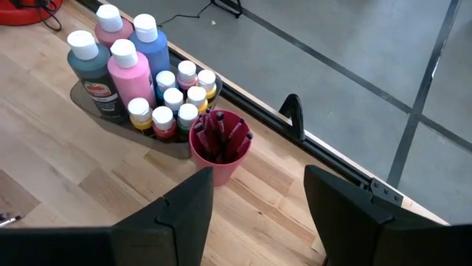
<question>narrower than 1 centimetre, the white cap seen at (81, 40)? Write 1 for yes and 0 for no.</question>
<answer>0</answer>
